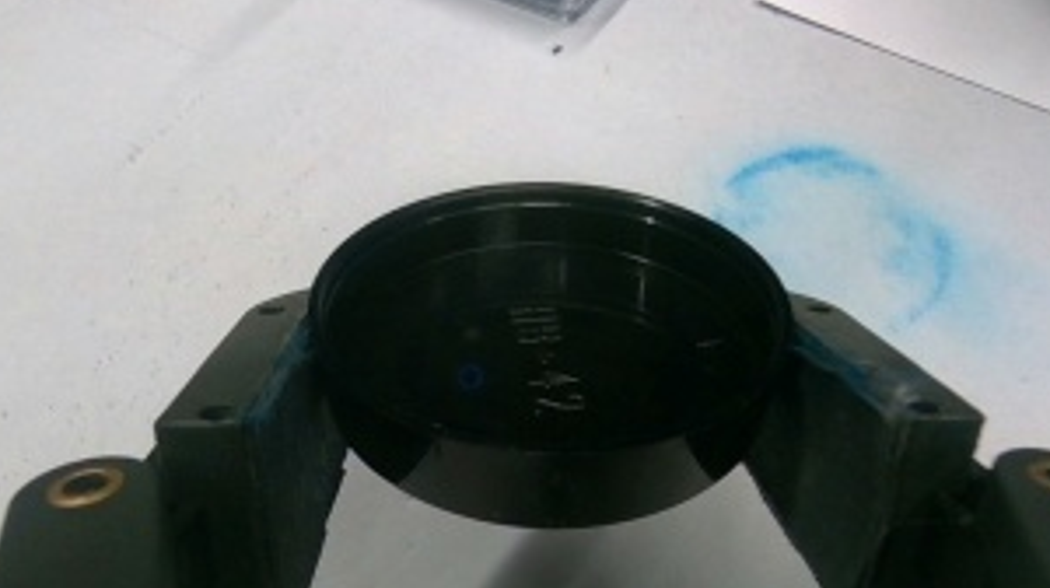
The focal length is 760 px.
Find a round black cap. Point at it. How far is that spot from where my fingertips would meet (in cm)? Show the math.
Where the fingertips would meet: pixel (534, 363), depth ≈ 10.8 cm
Round black cap: pixel (551, 348), depth ≈ 9.7 cm
Ahead = object depth - fingertip depth = 9.7 - 10.8 = -1.1 cm
Right of the fingertips ≈ 0.2 cm
Down from the fingertips ≈ -0.1 cm
Distance = √(ahead² + right² + down²) = √((-1.1)² + 0.2² + (-0.1)²) = 1.1 cm
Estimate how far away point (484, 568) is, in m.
0.13
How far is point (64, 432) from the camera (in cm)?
15.9
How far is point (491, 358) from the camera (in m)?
0.10
